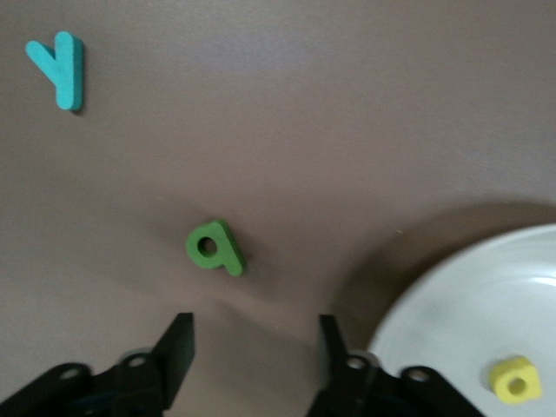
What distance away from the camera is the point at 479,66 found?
0.534 ft

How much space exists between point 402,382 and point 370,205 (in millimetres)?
96

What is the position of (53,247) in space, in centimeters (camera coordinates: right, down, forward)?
(-13.0, 2.1, 19.0)

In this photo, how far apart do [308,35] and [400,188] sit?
0.295 feet

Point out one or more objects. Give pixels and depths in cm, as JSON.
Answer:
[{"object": "beige plate", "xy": [452, 321], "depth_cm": 19.0}]

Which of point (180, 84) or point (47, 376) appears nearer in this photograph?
point (47, 376)

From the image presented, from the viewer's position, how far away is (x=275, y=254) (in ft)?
0.619

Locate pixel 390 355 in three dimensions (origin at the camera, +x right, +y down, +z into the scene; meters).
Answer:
(0.064, 0.085, 0.194)

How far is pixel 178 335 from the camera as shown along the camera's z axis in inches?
5.22

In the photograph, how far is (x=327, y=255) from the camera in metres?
0.188

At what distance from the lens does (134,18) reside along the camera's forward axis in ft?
0.527

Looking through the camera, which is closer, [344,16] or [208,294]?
[344,16]

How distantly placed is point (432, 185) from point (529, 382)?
129 mm

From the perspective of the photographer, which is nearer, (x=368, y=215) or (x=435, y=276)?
(x=435, y=276)

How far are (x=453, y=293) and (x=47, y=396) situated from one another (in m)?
0.186

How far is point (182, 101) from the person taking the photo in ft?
0.556

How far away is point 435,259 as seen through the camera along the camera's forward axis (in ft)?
0.612

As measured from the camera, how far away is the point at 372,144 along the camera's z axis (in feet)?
0.567
